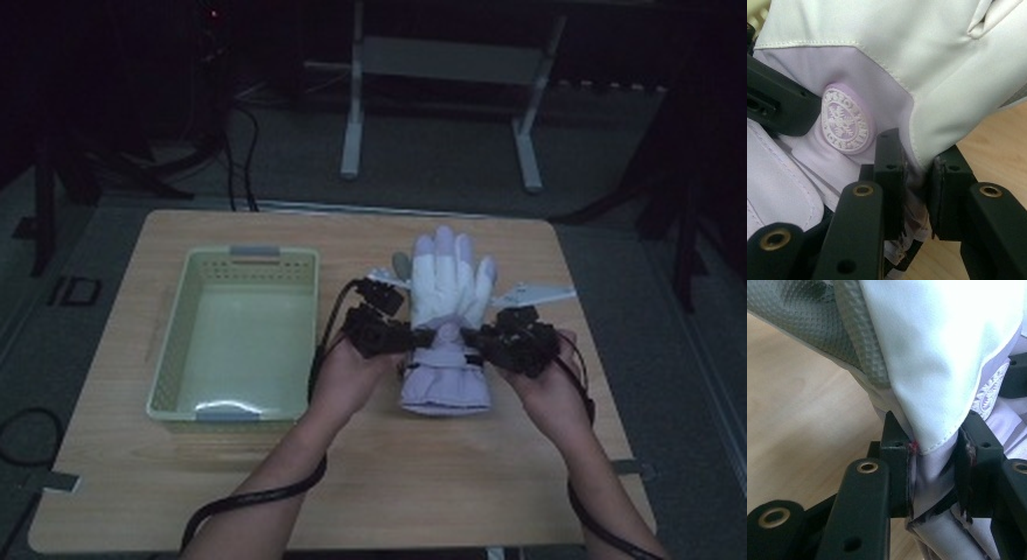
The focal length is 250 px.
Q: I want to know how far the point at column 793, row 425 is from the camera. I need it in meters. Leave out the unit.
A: 0.213
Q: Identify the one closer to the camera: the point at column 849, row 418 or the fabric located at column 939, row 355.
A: fabric located at column 939, row 355
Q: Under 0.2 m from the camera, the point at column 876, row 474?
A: Yes.
